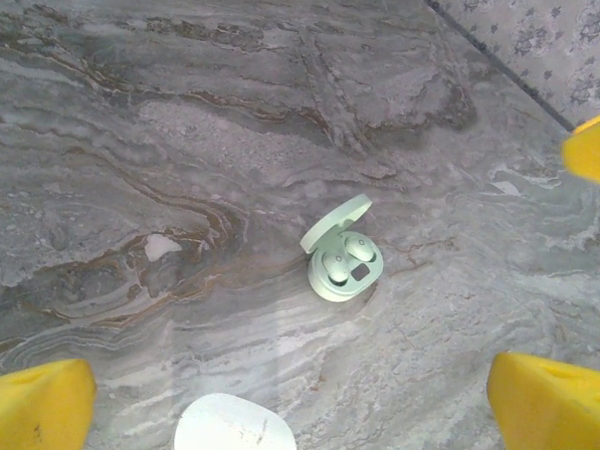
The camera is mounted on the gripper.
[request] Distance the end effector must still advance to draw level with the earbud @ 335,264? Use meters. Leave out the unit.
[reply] 0.153
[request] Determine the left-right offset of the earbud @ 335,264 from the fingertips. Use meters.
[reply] right 0.030
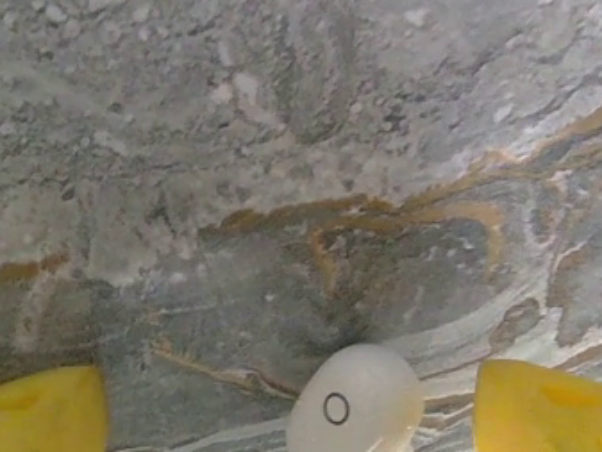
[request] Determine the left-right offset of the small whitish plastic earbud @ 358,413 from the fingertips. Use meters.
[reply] right 0.010
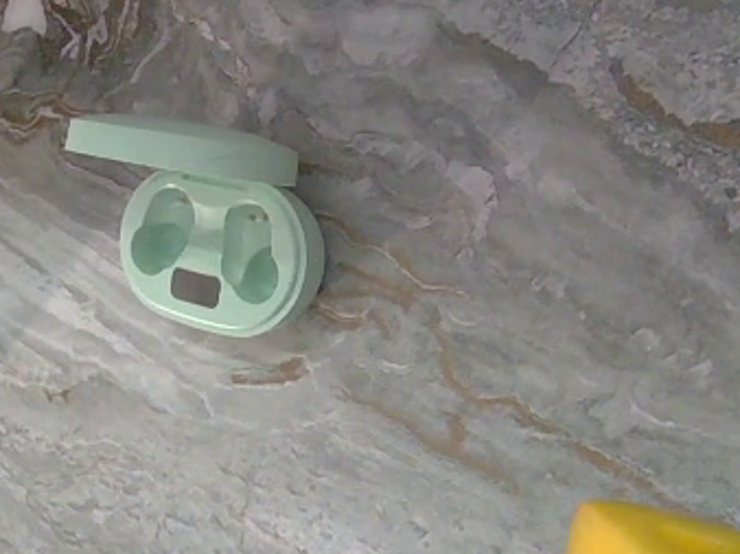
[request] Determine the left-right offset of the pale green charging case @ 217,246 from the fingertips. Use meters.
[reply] left 0.008
